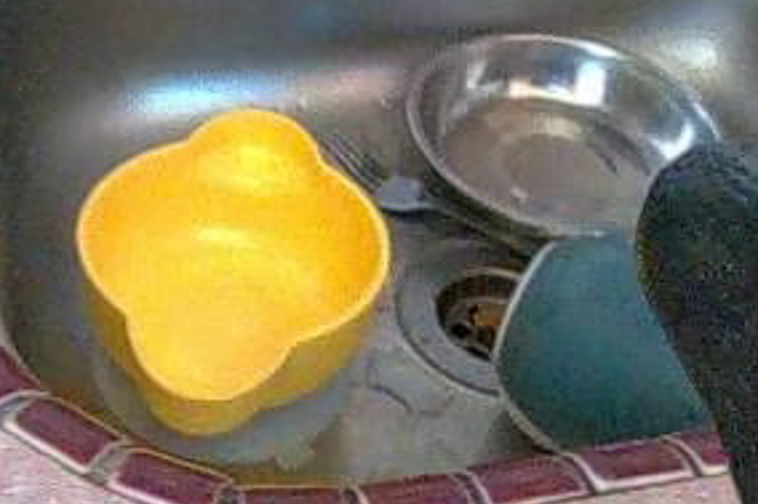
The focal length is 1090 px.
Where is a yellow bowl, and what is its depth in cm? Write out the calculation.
Pixel: (225, 260)
Endpoints: (172, 144), (304, 409)
Size in the image = √((304 − 172)² + (409 − 144)²) = 296 px
Physical size ≈ 10.8 cm
Depth = focal length × physical size ÷ size in the image = 1090 × 10.8 ÷ 296 = 39.8 cm
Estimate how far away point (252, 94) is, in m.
0.490
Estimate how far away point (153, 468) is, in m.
0.175
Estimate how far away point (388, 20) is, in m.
0.504
